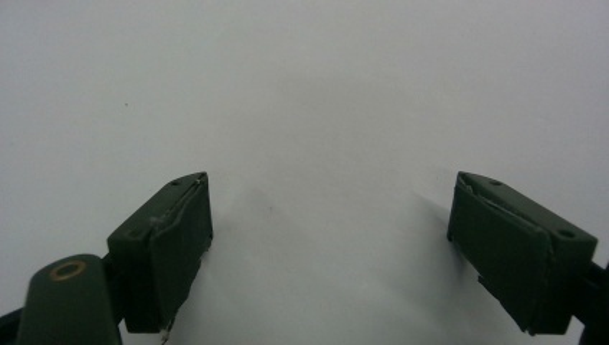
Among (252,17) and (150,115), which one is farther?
(252,17)

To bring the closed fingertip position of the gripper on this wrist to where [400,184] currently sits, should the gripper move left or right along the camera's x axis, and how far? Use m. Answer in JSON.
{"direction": "right", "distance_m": 0.026}

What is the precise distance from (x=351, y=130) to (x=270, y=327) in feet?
0.251

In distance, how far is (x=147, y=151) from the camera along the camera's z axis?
12.0 cm

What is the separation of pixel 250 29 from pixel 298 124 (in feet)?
0.208

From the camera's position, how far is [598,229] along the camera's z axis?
0.107 metres

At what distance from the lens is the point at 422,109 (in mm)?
130

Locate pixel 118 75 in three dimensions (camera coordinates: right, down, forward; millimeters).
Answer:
(-83, -44, 139)

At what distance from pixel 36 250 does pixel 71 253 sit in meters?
0.011

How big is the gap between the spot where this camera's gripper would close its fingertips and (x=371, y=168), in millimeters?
20

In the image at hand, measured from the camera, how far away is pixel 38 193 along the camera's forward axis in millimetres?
111

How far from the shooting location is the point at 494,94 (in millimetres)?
135

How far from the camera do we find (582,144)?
0.405 ft

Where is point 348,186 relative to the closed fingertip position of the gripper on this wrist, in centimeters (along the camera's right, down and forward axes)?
(0.7, -0.4, 0.1)

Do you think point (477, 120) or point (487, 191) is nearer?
point (487, 191)

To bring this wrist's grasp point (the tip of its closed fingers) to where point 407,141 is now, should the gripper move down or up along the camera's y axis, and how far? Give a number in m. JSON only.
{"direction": "up", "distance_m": 0.021}

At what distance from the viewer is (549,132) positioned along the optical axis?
0.126m

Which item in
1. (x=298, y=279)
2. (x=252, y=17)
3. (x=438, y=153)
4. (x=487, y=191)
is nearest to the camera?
(x=487, y=191)

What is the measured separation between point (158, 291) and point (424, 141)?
104 mm

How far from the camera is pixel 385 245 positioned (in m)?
0.103

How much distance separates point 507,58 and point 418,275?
0.380ft

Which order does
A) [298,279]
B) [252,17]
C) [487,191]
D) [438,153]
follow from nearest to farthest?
[487,191] < [298,279] < [438,153] < [252,17]

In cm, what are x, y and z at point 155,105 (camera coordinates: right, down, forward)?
(-6.2, -2.9, 13.1)

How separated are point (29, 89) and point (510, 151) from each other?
203mm

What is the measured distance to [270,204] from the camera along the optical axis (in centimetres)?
10.9

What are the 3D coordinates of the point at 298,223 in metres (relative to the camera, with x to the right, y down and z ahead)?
(-0.002, 0.017, 0.106)
